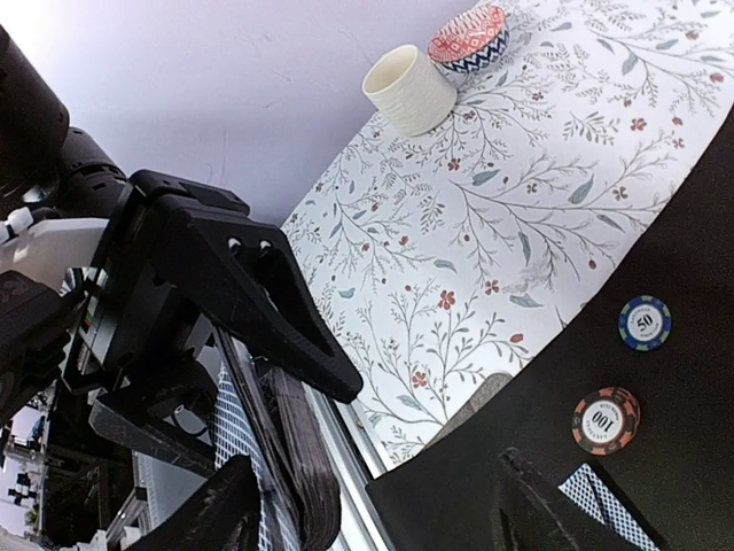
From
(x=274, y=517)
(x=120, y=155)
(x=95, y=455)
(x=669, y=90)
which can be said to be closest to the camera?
(x=274, y=517)

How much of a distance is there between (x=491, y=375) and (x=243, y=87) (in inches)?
21.23

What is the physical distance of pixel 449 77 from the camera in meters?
0.460

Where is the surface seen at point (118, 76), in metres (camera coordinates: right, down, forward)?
(-0.380, -0.299, 0.456)

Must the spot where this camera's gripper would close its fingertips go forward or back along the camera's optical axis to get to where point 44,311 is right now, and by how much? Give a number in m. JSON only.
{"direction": "back", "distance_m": 0.019}

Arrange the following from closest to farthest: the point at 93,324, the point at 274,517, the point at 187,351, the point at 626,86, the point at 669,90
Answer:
the point at 274,517 < the point at 93,324 < the point at 187,351 < the point at 669,90 < the point at 626,86

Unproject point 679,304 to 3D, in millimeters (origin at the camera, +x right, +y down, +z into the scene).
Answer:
(215, 22, 212)

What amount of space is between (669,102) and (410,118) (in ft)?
0.994

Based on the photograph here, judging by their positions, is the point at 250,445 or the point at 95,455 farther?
the point at 95,455

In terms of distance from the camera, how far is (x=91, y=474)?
2.604m

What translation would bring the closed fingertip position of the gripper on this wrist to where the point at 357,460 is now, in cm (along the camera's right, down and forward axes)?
(-1.3, 12.6, 25.1)

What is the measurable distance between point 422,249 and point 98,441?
3941mm

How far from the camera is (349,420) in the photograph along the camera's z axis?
372 mm

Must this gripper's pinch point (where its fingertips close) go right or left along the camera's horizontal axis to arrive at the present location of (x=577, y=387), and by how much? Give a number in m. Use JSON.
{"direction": "right", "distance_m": 0.146}

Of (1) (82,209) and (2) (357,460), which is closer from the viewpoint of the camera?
(1) (82,209)

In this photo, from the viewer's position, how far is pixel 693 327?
0.199 meters

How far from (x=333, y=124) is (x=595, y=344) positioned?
546 mm

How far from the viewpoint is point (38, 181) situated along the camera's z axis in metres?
0.124

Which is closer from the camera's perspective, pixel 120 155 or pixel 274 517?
pixel 274 517

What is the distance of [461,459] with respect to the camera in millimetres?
274

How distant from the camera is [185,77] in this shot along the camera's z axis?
1.646ft

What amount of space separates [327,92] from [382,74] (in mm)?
163

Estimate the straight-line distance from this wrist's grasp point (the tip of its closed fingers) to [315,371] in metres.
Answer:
0.037

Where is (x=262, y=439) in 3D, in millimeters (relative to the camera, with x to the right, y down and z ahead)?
(-28, 44, 94)

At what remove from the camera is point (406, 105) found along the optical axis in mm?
442

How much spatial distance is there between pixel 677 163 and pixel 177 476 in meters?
0.793

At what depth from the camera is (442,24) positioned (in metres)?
0.592
